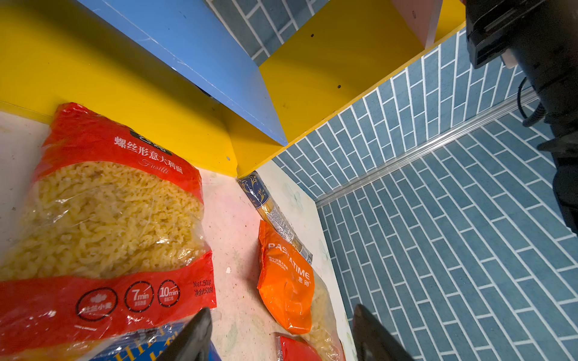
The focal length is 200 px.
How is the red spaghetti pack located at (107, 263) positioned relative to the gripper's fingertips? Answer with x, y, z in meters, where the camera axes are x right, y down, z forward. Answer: -0.135, -0.003, 0.064
